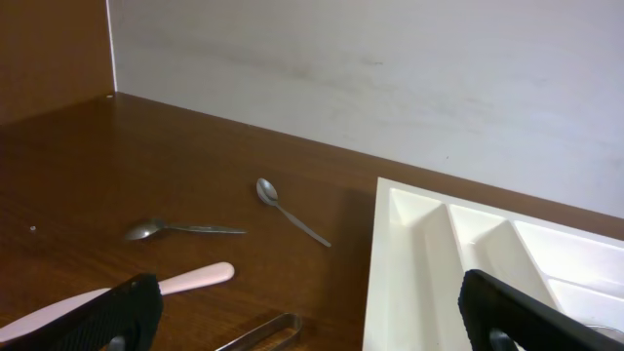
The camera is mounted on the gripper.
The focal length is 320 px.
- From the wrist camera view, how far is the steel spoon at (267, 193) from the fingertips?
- Approximately 34.8 centimetres
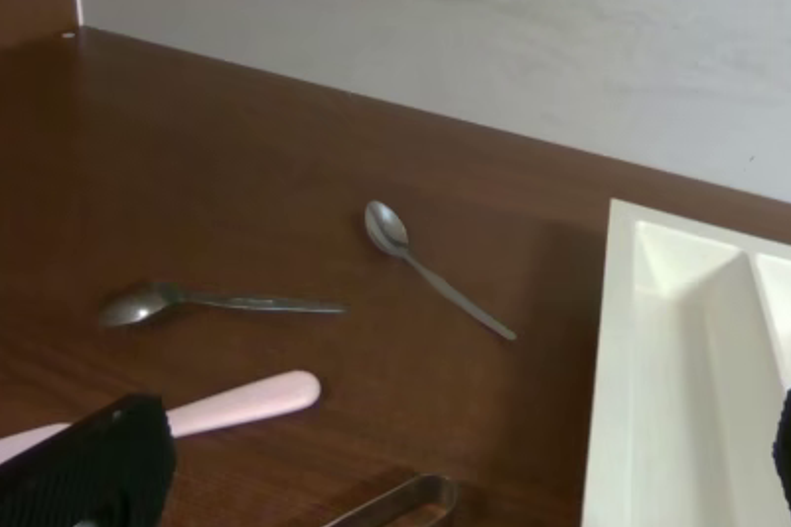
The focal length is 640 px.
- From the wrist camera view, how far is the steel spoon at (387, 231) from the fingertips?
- Approximately 34.8 centimetres
